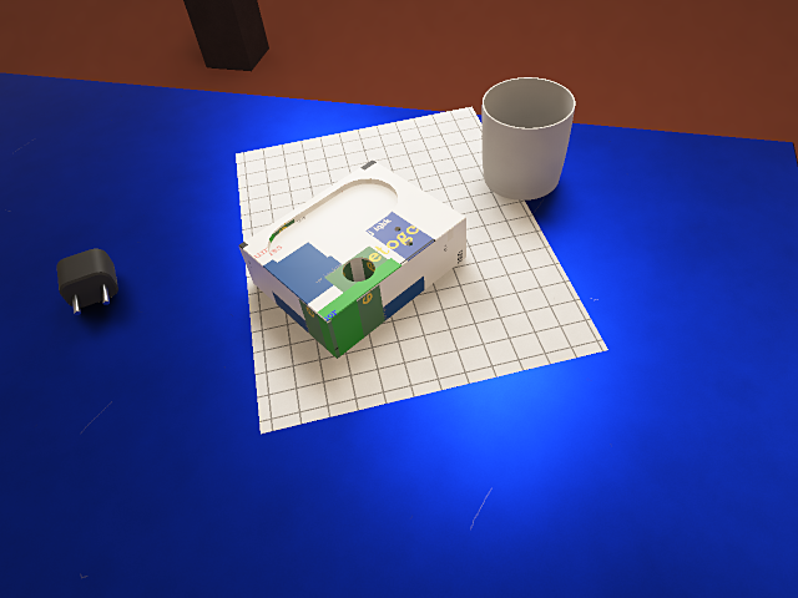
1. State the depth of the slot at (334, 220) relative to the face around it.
0.2 in
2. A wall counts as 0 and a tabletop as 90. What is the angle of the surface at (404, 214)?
90°
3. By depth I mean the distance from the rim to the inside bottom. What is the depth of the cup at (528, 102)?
2.5 in
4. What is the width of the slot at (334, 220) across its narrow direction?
1.8 in
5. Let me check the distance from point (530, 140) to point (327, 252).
6.2 in
